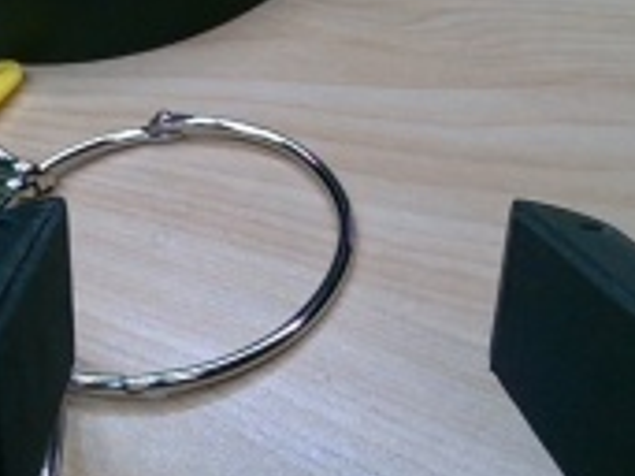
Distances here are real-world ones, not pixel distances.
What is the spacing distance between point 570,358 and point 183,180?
129 millimetres

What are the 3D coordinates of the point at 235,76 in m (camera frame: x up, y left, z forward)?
(0.047, 0.024, 0.231)

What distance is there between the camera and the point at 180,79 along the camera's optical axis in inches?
9.11

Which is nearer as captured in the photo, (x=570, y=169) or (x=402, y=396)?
(x=402, y=396)

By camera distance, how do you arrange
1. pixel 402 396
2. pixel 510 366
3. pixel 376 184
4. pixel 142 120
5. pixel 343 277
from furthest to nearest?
pixel 142 120 > pixel 376 184 > pixel 343 277 > pixel 402 396 > pixel 510 366

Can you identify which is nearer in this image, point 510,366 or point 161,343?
point 510,366

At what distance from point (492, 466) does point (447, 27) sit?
0.139 m

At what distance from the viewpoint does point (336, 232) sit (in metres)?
0.184

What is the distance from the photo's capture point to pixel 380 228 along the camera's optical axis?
0.184m

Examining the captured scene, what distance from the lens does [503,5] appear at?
24.6 cm

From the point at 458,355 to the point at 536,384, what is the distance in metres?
0.063

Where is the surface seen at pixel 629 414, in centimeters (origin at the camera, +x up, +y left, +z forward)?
(-1.7, -2.9, 8.0)

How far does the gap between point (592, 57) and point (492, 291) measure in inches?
3.48

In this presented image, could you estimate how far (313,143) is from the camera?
207 millimetres

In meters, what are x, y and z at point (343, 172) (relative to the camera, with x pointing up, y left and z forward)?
(0.016, -0.006, 0.199)

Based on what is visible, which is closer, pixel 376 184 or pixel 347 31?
pixel 376 184

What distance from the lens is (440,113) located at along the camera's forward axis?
21.2 cm

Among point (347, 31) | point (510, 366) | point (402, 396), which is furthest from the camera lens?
point (347, 31)

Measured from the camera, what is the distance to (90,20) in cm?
23.2

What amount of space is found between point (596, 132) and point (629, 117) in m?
0.010

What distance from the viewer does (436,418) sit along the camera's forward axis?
0.490 feet

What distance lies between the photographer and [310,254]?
0.180 meters

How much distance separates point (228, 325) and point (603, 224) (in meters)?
0.089
